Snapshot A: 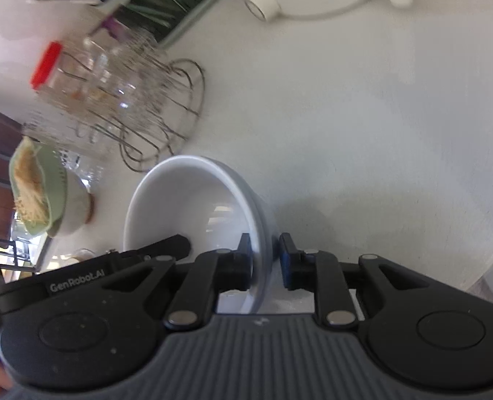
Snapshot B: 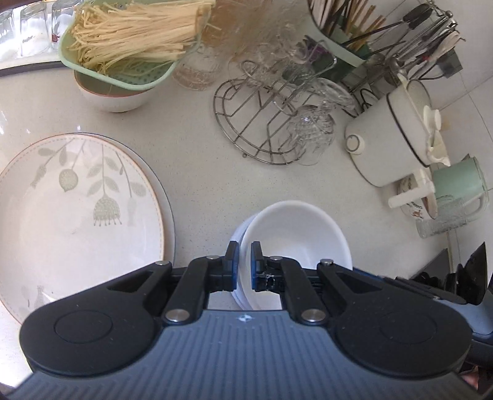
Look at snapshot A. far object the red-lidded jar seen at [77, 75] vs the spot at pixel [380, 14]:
the red-lidded jar seen at [77, 75]
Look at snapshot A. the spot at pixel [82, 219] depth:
37 cm
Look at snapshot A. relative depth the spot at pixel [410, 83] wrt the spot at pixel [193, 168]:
4 cm
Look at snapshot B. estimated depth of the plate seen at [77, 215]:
18 cm
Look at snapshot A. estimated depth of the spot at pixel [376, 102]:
20 cm
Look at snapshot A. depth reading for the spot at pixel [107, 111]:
31 cm
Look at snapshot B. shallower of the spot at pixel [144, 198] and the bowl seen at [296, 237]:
the spot at pixel [144, 198]
